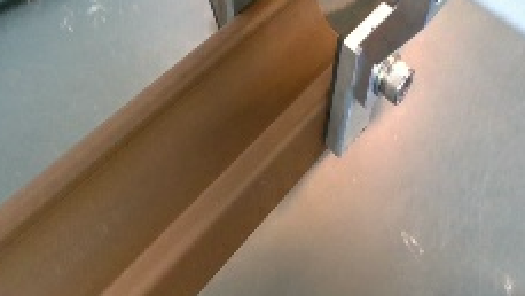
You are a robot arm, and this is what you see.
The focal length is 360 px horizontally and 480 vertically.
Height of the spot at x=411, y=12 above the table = 130 mm
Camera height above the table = 197 mm
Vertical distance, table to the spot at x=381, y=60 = 116 mm
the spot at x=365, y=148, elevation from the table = 0 mm
